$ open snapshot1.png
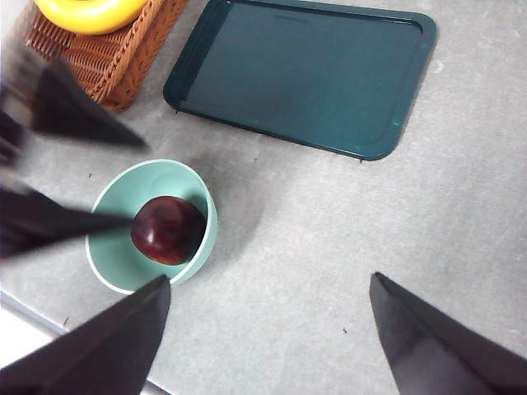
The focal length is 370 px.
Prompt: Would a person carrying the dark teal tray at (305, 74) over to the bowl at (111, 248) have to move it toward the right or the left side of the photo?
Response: Left.

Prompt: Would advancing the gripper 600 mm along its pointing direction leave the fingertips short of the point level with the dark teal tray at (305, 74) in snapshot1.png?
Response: No.

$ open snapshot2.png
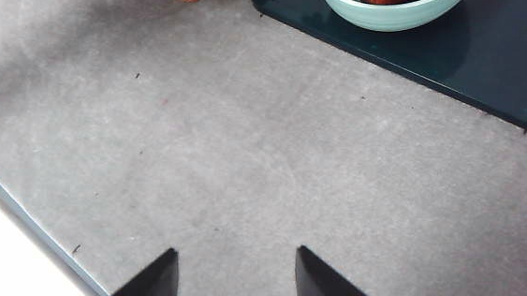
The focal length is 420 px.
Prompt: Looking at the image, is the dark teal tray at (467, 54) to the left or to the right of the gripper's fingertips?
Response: Right.

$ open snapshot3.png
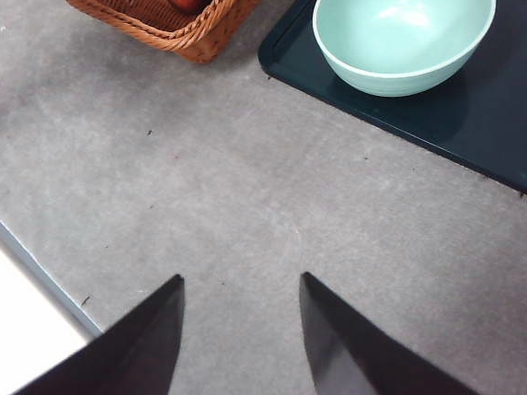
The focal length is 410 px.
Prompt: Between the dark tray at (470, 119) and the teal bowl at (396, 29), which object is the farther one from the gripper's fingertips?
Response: The teal bowl.

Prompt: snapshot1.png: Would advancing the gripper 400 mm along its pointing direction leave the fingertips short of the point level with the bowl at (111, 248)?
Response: No.

